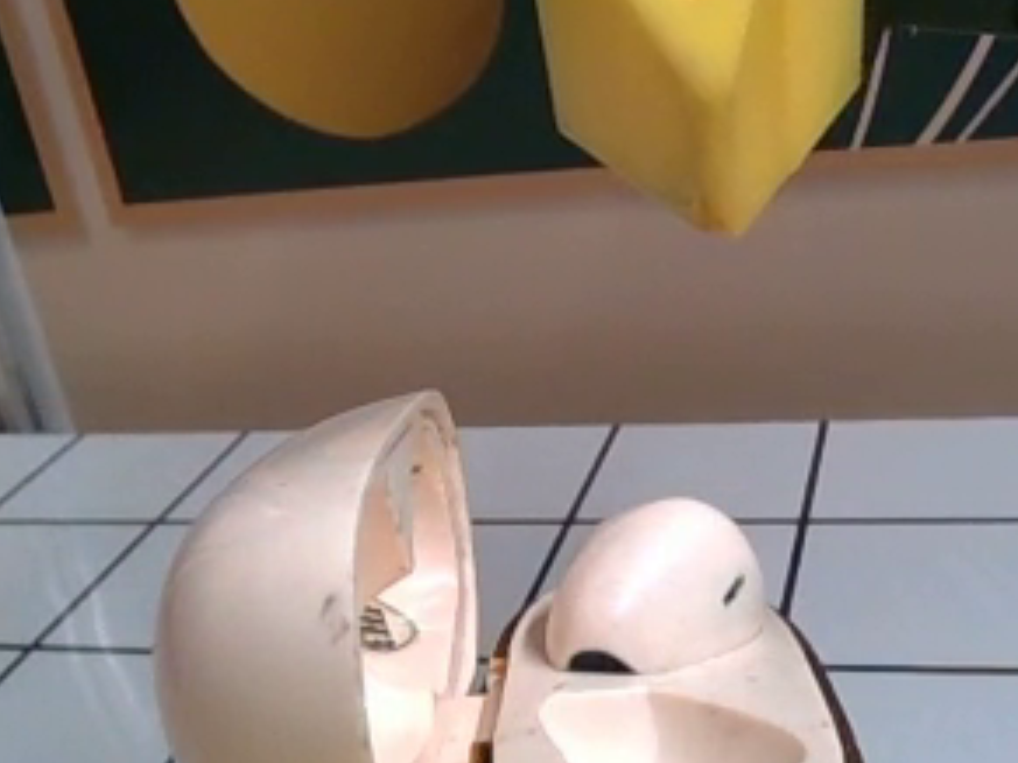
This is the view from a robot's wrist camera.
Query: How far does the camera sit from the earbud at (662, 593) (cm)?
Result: 9.4 cm.
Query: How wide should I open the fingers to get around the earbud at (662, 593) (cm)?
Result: 1.5 cm.
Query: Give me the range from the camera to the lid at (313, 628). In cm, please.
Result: 6.7 cm.
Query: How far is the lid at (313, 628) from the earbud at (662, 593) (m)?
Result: 0.032 m.
